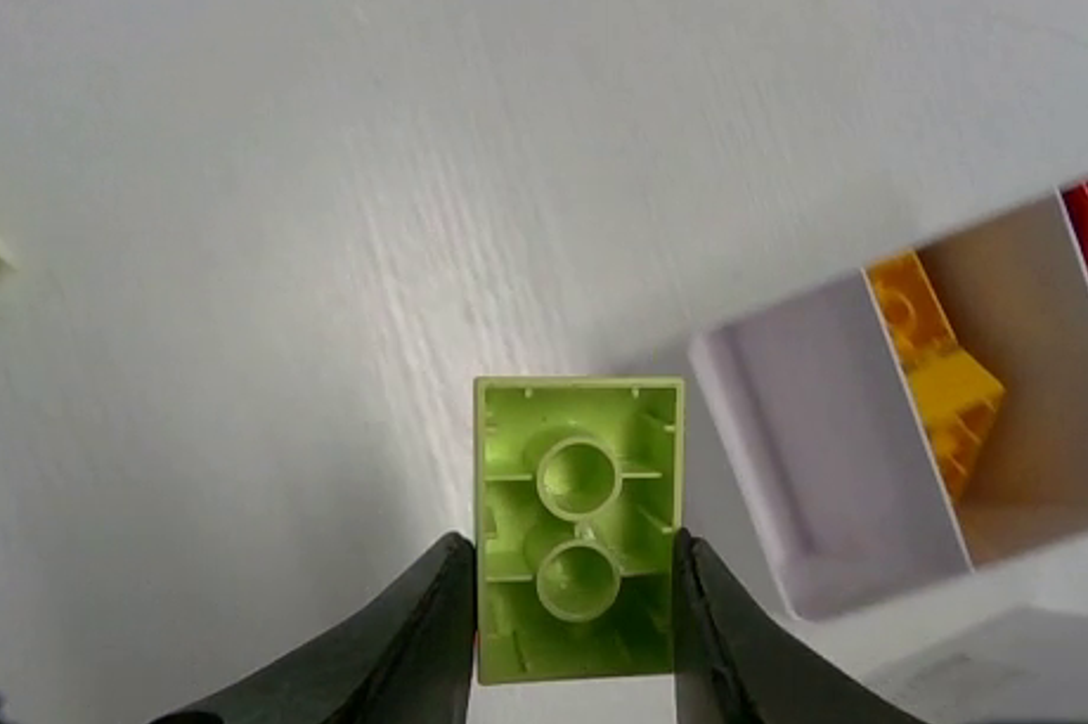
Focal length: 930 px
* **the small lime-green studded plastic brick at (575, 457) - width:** 30 mm
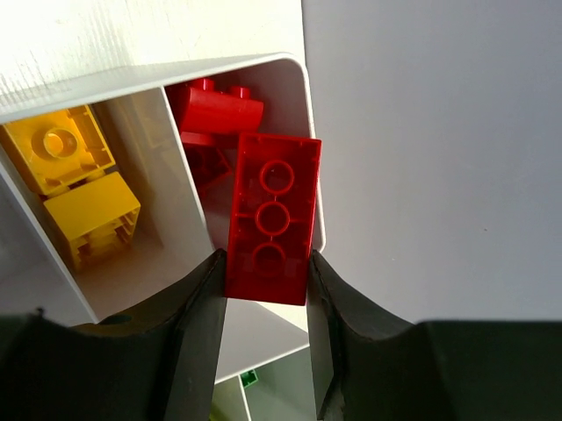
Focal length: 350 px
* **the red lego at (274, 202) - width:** 31 mm
